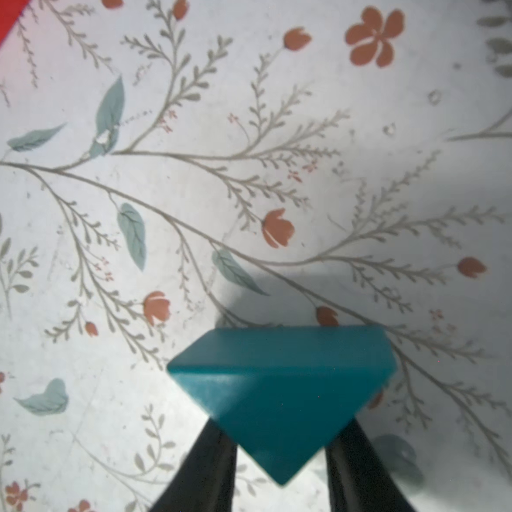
Operator: For the fingertips to meet the teal block at (281,384), what sideways, vertical and forward/back shift is required? Round it.
Robot: Roughly 0 cm left, 3 cm up and 2 cm back.
